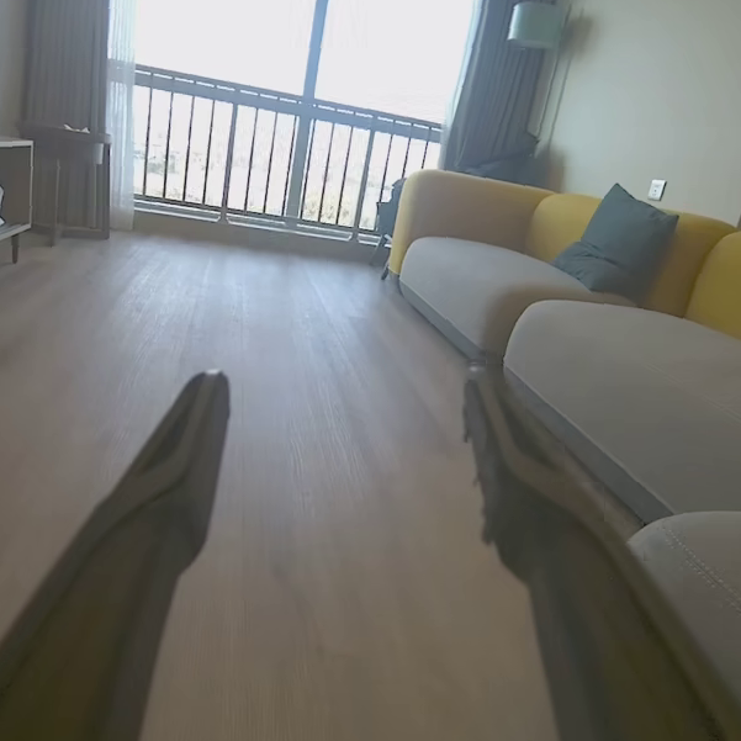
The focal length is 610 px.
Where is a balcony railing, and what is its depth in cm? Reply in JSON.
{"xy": [260, 153], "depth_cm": 350.3}
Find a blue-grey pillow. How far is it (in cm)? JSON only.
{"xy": [617, 255], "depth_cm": 201.1}
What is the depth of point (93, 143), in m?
2.772
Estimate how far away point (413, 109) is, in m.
3.587
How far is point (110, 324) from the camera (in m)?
1.844
